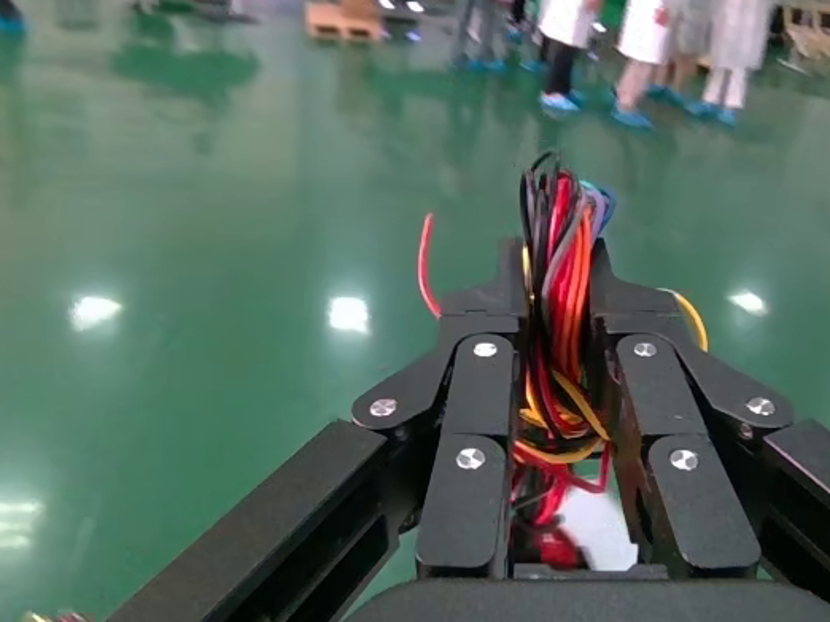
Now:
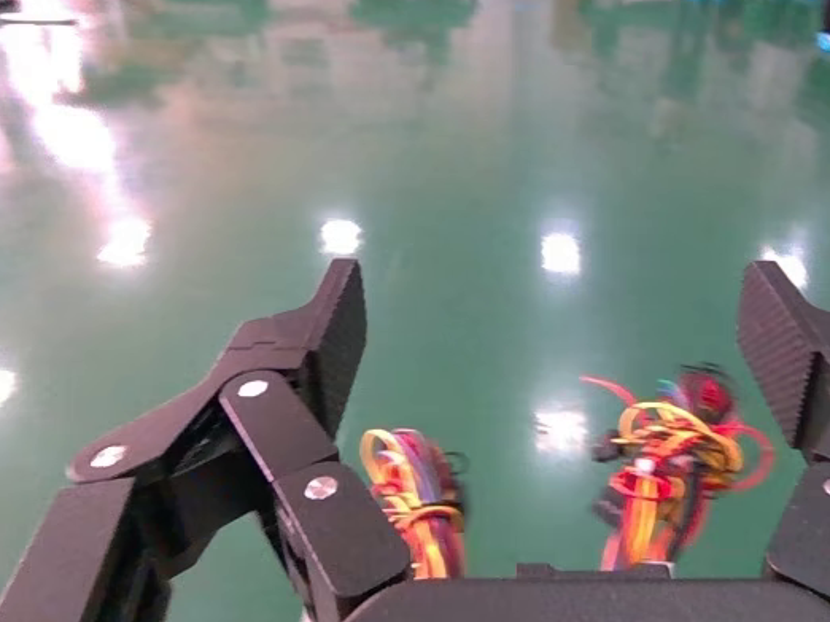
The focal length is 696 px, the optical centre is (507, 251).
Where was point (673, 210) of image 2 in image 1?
[449, 280]
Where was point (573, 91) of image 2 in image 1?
[354, 159]
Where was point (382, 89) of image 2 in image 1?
[147, 152]
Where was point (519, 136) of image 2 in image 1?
[297, 204]
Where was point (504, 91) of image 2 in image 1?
[283, 157]
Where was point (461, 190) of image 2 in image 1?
[234, 262]
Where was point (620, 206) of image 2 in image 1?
[398, 276]
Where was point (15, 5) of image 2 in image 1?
out of view
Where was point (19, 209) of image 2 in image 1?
out of view
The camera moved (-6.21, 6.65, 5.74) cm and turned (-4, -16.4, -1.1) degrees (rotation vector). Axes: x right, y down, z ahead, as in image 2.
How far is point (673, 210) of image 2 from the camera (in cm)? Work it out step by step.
Match in image 1: (449, 280)
Lens distortion: small
With the camera's turn undone = (449, 280) rotated by (4, 16.4, 1.1) degrees = (650, 232)
Disparity in x = 650 − 673 = -23 px
Pixels from centre = 650 − 507 = 143 px
Depth = (focal length × move right − pixels from centre × move ahead) ÷ disparity = (696 × (-6.21) − 143 × 5.74) ÷ (-23) = (-4322.16 − 820.82) ÷ (-23) = -5142.98 ÷ (-23) = 223.6 cm
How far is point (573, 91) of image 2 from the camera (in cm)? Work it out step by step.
Match in image 1: (354, 159)
Lens distortion: small
With the camera's turn undone = (354, 159) rotated by (4, 16.4, 1.1) degrees = (557, 110)
Disparity in y = 110 − 91 = 19 px
Pixels from centre = 110 − 251 = -141 px
Depth = (focal length × move down − pixels from centre × move ahead) ÷ disparity = (696 × 6.65 − (-141) × 5.74) ÷ 19 = (4628.4 − (-809.34)) ÷ 19 = 5437.74 ÷ 19 = 286.2 cm
